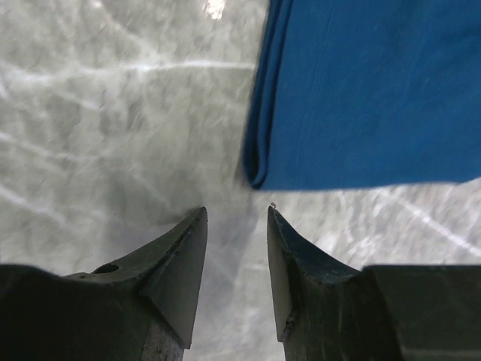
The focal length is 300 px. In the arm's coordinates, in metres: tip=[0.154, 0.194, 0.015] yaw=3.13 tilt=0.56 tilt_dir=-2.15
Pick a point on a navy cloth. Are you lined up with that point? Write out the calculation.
Navy cloth: pixel (366, 95)
Spot straight below the gripper: (231, 207)
Offset right in the image: about 0.071 m
Offset up in the image: about 0.056 m
Image right, in the arm's axes = (cos(yaw), sin(yaw)) = (cos(3.13), sin(3.13)) = (-1.000, 0.012)
Image up, in the arm's axes = (-sin(yaw), cos(yaw)) = (-0.012, -1.000)
Move = offset right * image right + offset up * image up = 0.071 * (-1.000, 0.012) + 0.056 * (-0.012, -1.000) = (-0.072, -0.055) m
New position = tip + move = (0.154, 0.194) + (-0.072, -0.055) = (0.082, 0.139) m
Length of the move = sqrt((-0.072)^2 + (-0.055)^2) = 0.091 m
Lined up (within 0.02 m)? 0.091 >= 0.02, so no
